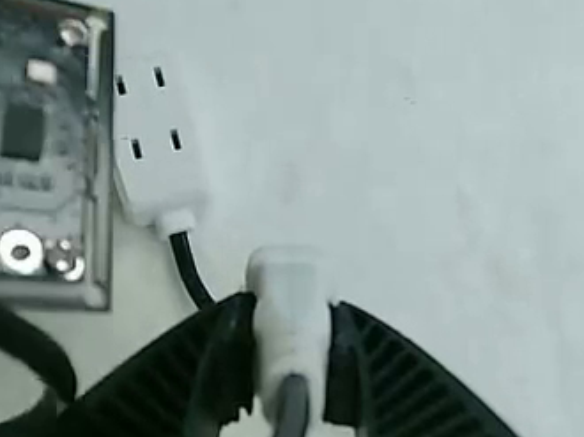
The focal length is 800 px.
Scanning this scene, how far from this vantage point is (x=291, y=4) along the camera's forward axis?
0.937ft

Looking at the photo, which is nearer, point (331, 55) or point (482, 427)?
point (482, 427)

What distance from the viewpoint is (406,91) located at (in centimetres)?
27.3

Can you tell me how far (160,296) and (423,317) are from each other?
0.263ft

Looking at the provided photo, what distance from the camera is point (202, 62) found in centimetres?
27.5

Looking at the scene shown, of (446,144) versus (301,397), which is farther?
(446,144)

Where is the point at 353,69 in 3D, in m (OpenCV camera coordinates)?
(0.021, -0.051, 0.276)

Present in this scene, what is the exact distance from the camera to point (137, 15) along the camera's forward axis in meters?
0.28

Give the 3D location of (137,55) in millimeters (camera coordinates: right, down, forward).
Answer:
(-49, -51, 252)

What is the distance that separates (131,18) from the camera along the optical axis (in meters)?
0.28

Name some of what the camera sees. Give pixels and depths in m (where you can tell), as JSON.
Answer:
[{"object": "white plug", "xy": [282, 275]}, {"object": "small outlet socket", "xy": [156, 145], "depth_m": 0.243}]

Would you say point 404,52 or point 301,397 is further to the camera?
point 404,52

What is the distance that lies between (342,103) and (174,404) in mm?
180

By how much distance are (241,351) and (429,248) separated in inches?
5.31

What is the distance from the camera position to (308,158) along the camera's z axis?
26.3 centimetres

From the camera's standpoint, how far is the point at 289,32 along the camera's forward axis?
281 millimetres

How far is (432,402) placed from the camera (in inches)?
4.25

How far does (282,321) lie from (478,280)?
0.435ft
